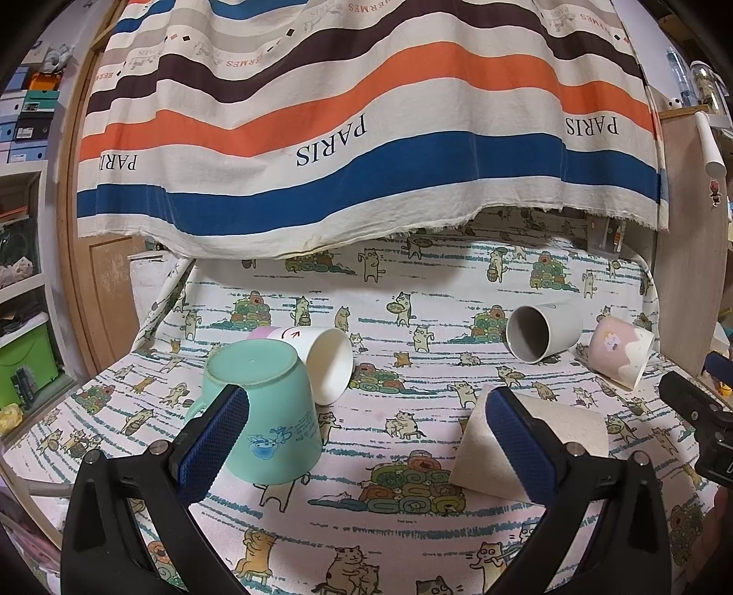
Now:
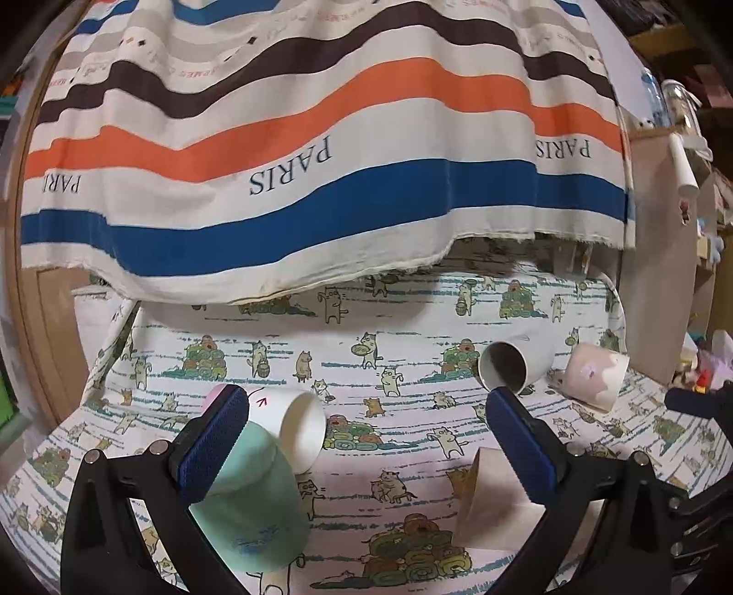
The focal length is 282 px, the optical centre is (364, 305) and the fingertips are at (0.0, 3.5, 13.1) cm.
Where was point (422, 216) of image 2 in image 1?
[448, 181]
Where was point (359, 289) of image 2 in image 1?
[396, 251]
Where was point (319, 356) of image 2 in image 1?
[356, 312]
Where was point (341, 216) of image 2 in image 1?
[376, 181]
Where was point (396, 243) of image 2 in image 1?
[424, 205]
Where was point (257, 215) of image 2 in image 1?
[303, 183]
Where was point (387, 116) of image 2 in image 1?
[415, 94]
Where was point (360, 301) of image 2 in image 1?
[396, 262]
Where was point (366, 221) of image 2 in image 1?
[397, 185]
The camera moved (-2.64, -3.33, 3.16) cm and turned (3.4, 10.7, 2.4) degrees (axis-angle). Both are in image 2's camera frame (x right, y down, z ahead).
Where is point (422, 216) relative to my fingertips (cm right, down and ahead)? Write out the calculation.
Same point in image 1: (448, 181)
Lens distortion: too large to triangulate
Estimated depth ≈ 27.3 cm
Right of the camera ≈ 5.9 cm
Down from the camera ≈ -9.1 cm
From the fingertips = (right, down, depth) - fingertips = (5.9, -9.1, 27.3) - (0.0, 3.5, 13.1) = (5.9, -12.6, 14.2) cm
Between the fingers? no
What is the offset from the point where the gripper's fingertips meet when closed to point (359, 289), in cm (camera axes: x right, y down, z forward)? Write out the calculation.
Same point in image 1: (396, 251)
Lens distortion: small
Without the rotation = (396, 251) rotated by (-3.4, -10.7, -2.4) degrees = (341, 268)
Shift in y = 268 - 289 = -21 px
Pixels from centre = 268 - 305 = -37 px
Depth = (focal length · move down - pixels from centre · move ahead) / shift = (282 · (-3.33) - (-37) · 3.16) / (-21) = (-939.06 - (-116.92)) / (-21) = -822.14 / (-21) = 39.1 cm
Right of the camera = (x - centre x) · depth / focal length = (359 - 364) · 39.1 / 282 = -0.7 cm
Down from the camera = (y - centre y) · depth / focal length = (289 - 305) · 39.1 / 282 = -2.2 cm
From the fingertips = (right, down, depth) - fingertips = (-0.7, -2.2, 39.1) - (0.0, 3.5, 13.1) = (-0.7, -5.7, 26.0) cm
Between the fingers? no
